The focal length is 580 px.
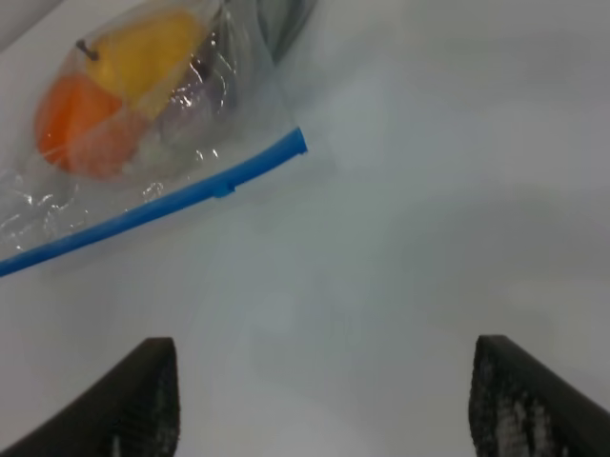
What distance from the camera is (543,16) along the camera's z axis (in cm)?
27.2

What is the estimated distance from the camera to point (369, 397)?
292 millimetres

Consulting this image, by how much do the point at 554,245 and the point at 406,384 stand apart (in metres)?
0.094

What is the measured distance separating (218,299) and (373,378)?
4.78 inches

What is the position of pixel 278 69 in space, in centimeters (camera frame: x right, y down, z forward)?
(-1.8, -10.3, 37.0)

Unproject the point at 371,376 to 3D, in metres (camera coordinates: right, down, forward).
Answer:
(0.032, 0.074, 0.293)

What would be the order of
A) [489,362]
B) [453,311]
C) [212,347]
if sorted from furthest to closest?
[212,347] > [453,311] > [489,362]

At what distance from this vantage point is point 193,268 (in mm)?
388

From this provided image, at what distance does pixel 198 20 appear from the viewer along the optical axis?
1.215 feet

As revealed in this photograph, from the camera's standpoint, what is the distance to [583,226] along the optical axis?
24.5 centimetres

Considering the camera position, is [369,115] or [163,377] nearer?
[163,377]

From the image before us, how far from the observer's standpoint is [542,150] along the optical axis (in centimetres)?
26.1

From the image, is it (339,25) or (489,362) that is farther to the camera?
(339,25)

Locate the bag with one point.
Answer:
(143, 105)

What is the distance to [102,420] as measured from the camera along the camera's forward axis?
8.6cm

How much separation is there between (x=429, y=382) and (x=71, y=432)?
0.216 m

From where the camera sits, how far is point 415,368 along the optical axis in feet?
0.915

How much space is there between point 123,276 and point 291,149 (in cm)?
23.7
